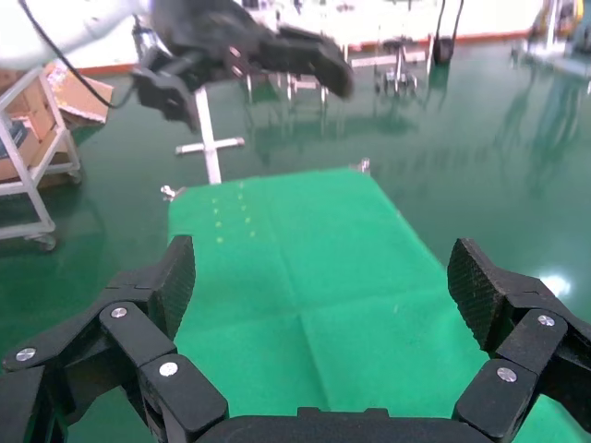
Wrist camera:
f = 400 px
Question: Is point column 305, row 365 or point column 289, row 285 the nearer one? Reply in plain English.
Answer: Point column 305, row 365 is nearer.

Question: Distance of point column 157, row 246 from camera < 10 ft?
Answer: yes

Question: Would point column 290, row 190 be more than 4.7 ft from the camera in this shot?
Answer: no

